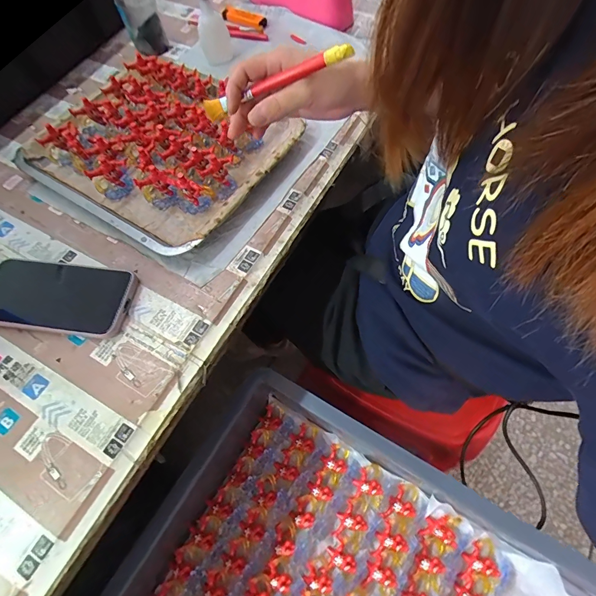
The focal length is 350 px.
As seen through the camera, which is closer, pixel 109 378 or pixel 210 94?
pixel 109 378

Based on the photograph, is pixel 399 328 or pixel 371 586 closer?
pixel 399 328

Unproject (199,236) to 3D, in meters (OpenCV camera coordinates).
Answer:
(-0.104, -0.065, 0.370)

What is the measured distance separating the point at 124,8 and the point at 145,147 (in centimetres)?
37.0

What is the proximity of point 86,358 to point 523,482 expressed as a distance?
108.0cm

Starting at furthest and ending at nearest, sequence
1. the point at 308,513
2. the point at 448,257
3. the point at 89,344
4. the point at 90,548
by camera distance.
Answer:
the point at 308,513 → the point at 89,344 → the point at 90,548 → the point at 448,257

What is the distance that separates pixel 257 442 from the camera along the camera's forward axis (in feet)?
1.660

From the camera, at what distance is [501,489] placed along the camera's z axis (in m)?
0.901

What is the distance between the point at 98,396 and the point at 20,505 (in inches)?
3.82

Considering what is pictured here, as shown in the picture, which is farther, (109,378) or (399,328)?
(399,328)

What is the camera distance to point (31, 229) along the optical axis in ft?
1.372

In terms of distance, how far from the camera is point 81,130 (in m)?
0.445

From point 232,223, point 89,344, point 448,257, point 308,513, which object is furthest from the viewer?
point 308,513

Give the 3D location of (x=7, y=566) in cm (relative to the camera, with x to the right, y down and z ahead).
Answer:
(-22.1, 20.5, 26.7)

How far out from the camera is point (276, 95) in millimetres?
300

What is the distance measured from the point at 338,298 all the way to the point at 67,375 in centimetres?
30.4

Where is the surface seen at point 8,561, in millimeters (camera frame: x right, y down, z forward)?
(-221, 202, 268)

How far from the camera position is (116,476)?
0.970 feet

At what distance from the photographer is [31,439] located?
0.311 m

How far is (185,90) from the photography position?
0.466 metres

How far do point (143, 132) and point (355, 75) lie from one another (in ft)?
0.865

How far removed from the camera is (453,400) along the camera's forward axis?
0.394 m

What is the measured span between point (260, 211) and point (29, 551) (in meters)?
0.367
